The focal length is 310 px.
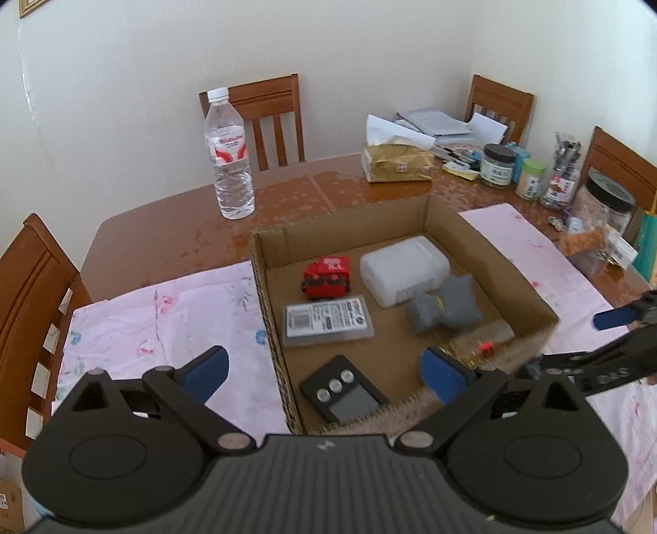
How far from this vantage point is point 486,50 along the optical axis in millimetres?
1094

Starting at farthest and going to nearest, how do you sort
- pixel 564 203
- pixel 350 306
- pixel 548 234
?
pixel 564 203, pixel 548 234, pixel 350 306

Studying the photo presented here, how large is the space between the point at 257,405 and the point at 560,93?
1417mm

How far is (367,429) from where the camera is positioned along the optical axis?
0.648 feet

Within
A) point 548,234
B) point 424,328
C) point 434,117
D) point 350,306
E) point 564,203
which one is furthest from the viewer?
point 434,117

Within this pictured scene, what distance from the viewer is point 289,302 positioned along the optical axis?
348mm

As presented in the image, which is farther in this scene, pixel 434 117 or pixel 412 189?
pixel 434 117

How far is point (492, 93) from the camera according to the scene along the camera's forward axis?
1.151 metres

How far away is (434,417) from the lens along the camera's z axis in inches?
2.62

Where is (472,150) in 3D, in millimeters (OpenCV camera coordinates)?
(348, -282, 656)

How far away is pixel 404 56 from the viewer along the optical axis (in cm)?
114.8

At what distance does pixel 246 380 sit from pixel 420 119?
1328mm

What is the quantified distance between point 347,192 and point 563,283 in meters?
0.403

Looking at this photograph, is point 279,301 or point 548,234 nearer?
point 279,301

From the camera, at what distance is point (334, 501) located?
41 mm

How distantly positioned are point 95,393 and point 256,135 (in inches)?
48.13

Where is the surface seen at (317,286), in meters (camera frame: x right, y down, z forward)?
(-0.012, 0.021, 0.330)

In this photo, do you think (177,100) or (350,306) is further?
(177,100)

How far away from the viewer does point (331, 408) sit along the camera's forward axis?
242mm

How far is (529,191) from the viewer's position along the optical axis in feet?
1.704

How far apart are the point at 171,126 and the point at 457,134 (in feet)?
3.805

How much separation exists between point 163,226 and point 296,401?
0.429 metres

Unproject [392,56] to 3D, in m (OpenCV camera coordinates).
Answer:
(0.289, -0.946, 1.135)
